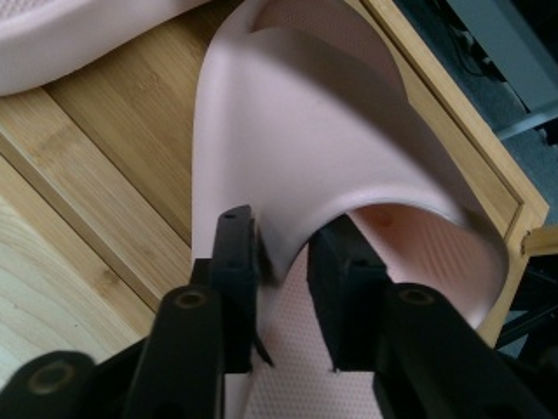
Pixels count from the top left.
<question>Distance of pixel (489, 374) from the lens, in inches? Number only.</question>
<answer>2.2</answer>
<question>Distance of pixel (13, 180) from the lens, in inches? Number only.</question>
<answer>11.0</answer>
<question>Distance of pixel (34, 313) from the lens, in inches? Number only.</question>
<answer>10.5</answer>
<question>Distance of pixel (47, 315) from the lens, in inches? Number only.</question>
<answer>10.7</answer>
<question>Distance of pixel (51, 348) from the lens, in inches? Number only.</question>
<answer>10.5</answer>
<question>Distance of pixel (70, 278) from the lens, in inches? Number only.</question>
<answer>11.2</answer>
